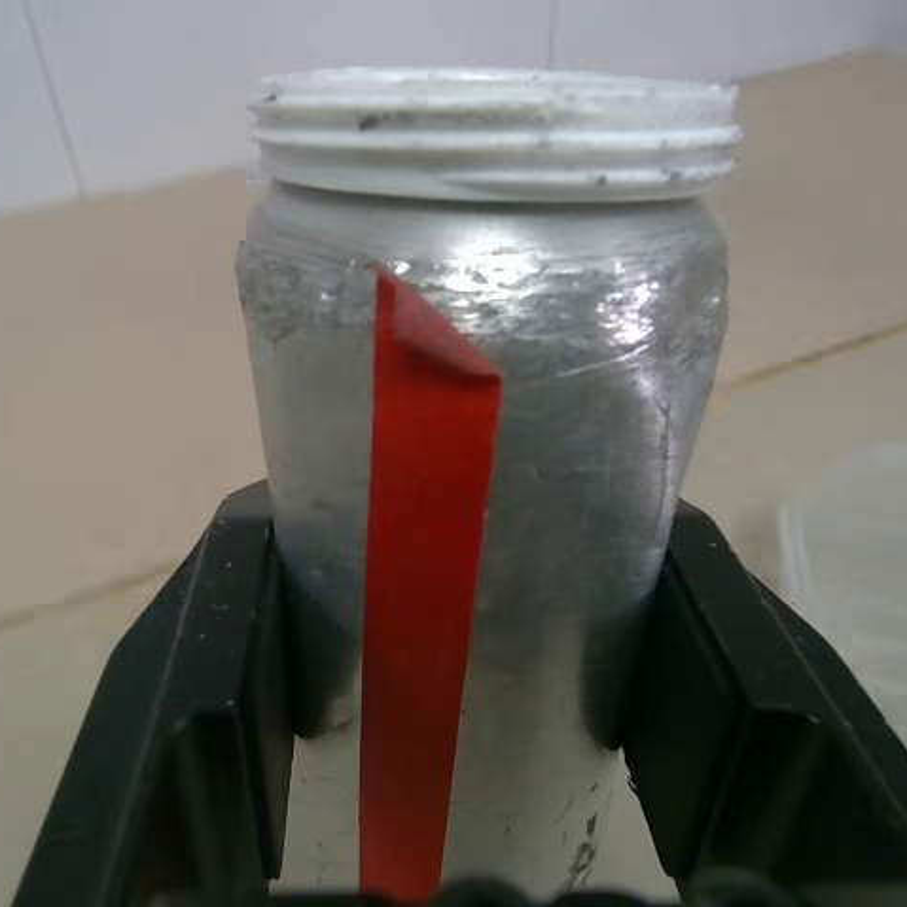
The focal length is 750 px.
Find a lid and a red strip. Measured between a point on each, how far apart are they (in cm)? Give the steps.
Lid: at (408, 131), depth ≈ 5.7 cm
Red strip: at (402, 798), depth ≈ 7.3 cm
Gap in the image plane ≈ 5.9 cm
Depth gap = 7.3 - 5.7 = 1.6 cm
Total distance = √(gap in the image plane² + depth gap²) = √(5.9² + 1.6²) = 6.1 cm
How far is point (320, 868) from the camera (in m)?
0.088
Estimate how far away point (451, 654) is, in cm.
6.5
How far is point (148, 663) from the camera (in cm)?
6.2
